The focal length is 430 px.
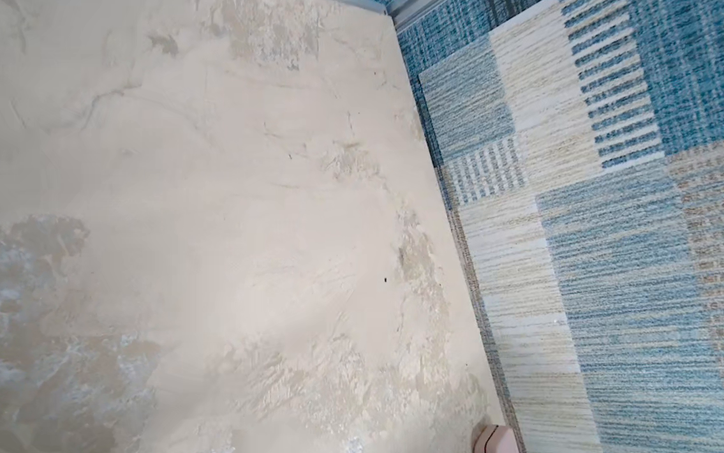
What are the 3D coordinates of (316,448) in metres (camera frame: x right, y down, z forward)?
(-0.039, 0.172, 0.335)

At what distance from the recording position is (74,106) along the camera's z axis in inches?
10.15

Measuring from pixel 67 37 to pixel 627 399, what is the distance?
0.693 m

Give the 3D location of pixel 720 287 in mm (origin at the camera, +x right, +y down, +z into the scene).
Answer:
(394, 66, 506)

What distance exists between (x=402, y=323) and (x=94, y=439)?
316 millimetres

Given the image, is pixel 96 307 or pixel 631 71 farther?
pixel 631 71

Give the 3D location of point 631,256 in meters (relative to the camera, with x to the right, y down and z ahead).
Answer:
(0.324, 0.037, 0.547)

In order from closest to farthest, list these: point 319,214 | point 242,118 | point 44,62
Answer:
point 44,62
point 242,118
point 319,214

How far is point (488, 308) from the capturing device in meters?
0.653

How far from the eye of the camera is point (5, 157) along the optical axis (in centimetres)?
22.2

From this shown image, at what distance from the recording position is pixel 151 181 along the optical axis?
0.284 metres

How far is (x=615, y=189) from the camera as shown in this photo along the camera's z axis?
54.6 centimetres

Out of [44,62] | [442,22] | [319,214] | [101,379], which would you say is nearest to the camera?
[101,379]

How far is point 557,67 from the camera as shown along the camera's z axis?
56.1cm

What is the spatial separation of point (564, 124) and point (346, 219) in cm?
31.4

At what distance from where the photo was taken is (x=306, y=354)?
1.151 ft

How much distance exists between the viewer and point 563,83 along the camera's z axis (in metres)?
0.561

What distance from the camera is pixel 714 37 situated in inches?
18.97

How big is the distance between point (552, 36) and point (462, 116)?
0.434 ft

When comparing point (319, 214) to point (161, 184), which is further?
point (319, 214)

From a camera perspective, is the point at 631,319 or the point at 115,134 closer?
the point at 115,134

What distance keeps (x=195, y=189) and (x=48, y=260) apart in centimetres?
10.8

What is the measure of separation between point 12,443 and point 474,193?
1.883ft
